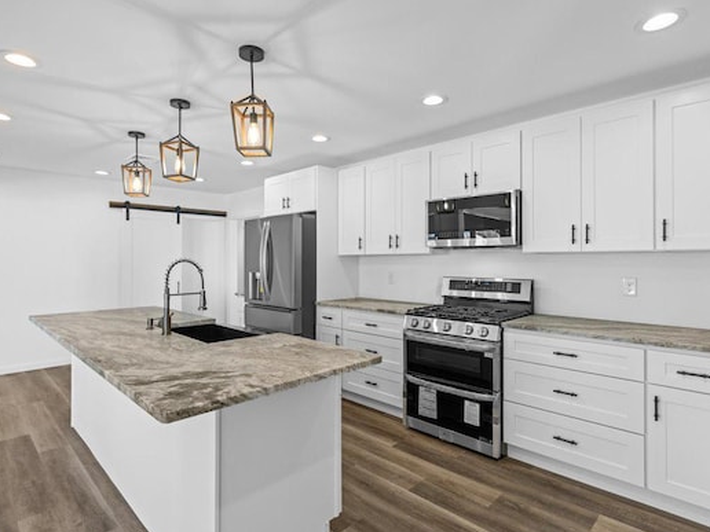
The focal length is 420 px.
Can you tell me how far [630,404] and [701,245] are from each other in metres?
0.98

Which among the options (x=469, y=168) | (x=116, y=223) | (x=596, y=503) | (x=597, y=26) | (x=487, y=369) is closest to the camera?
(x=597, y=26)

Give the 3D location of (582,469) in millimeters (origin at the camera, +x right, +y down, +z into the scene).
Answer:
(1389, 1247, 2572)

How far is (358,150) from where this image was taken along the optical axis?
4.08m

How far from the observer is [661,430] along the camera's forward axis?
2.27m

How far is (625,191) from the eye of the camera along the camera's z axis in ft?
8.74

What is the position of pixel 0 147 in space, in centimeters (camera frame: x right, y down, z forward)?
(-341, -113, 391)

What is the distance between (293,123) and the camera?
128 inches

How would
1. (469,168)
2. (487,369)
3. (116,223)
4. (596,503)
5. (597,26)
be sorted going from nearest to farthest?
(597,26) < (596,503) < (487,369) < (469,168) < (116,223)

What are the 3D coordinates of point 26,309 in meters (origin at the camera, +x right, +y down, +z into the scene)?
(-3.88, 0.52, 4.80)

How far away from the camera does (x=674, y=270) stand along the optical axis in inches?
108

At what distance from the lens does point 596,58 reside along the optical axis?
227cm

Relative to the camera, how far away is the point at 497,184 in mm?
3232

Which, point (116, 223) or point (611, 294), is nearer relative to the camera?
point (611, 294)

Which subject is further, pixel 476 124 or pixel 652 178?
pixel 476 124

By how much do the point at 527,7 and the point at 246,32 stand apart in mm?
1269

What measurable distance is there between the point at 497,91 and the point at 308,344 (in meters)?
2.00

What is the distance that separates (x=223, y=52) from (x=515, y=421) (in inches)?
112

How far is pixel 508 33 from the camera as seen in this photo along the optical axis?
2033 mm

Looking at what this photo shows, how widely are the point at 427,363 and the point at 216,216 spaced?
4.54 metres

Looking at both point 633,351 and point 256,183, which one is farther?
point 256,183

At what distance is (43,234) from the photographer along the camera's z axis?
4928 millimetres

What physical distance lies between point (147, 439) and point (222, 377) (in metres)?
0.87
